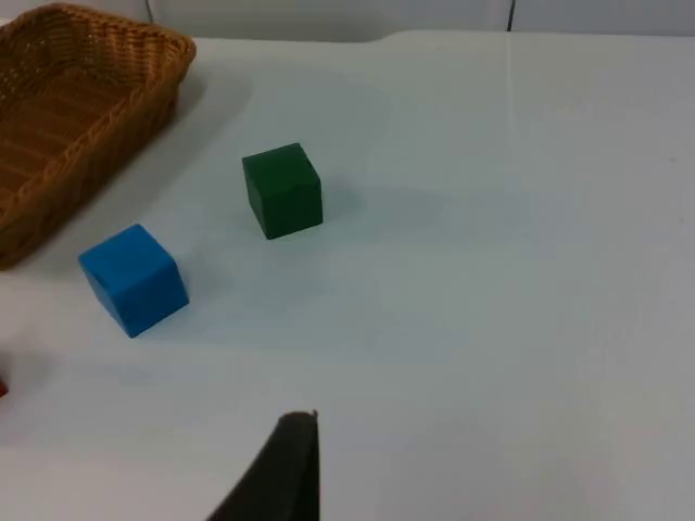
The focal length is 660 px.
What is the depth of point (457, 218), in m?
0.54
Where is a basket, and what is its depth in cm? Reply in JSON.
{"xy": [90, 78], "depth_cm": 66.4}
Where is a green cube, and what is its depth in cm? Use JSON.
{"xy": [283, 183], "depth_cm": 49.9}
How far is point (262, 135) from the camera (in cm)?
61.5
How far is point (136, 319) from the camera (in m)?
0.46
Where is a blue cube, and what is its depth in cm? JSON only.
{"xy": [134, 277], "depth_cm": 44.5}
